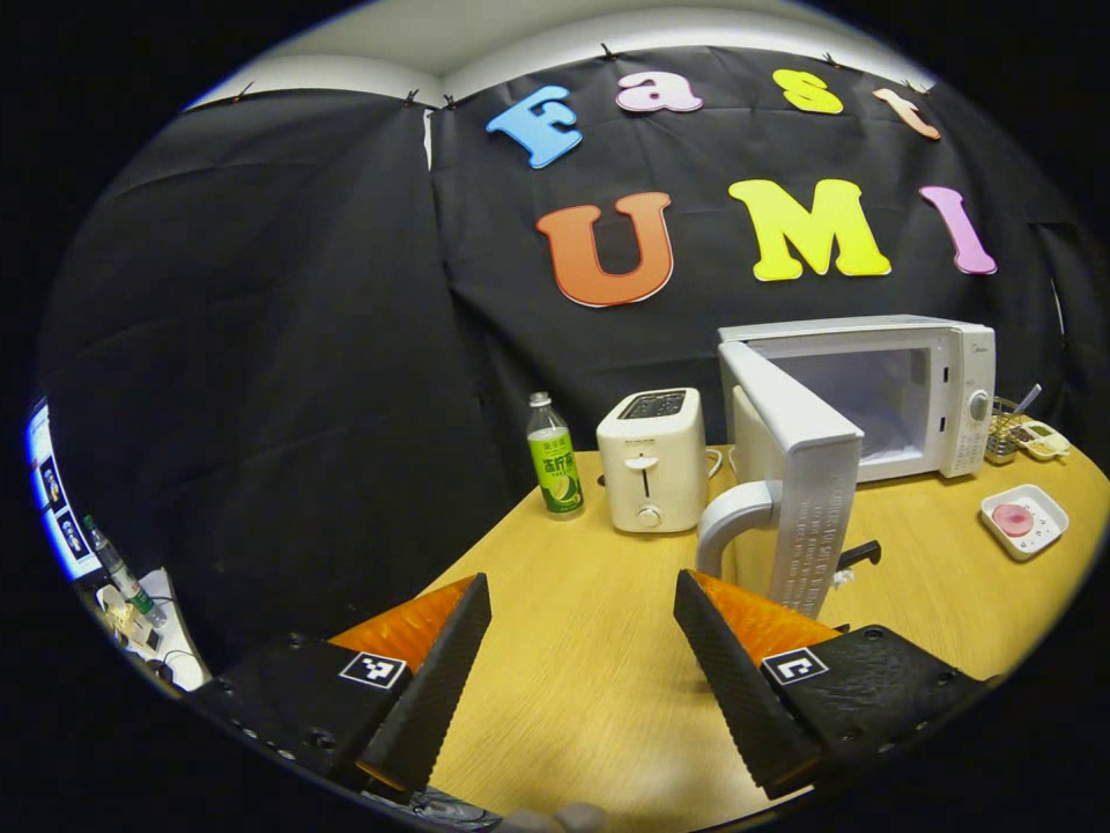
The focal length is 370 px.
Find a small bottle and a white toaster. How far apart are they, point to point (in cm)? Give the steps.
Small bottle: at (550, 443), depth ~ 48.7 cm
White toaster: at (653, 441), depth ~ 40.0 cm
Difference in the image plane ~ 12.3 cm
Depth difference = 48.7 - 40.0 = 8.7 cm
Total distance = sqrt(difference in the image plane**2 + depth difference**2) = sqrt(12.3**2 + 8.7**2) = 15.1 cm
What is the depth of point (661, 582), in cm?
35.0
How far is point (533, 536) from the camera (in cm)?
48.4
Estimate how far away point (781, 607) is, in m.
0.102
